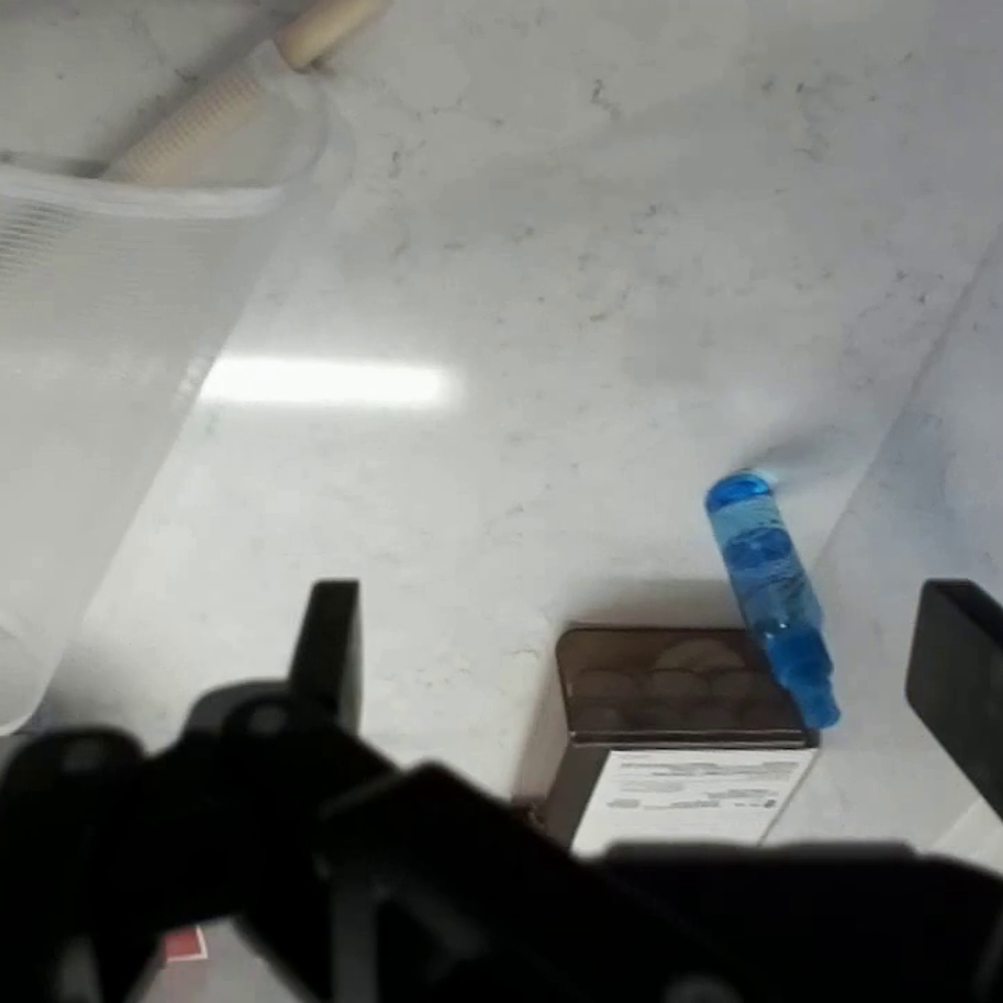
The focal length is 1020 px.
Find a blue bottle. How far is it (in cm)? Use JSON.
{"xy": [776, 601], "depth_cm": 42.9}
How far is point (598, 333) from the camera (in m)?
0.410
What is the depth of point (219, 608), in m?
0.509
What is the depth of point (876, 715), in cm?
47.0
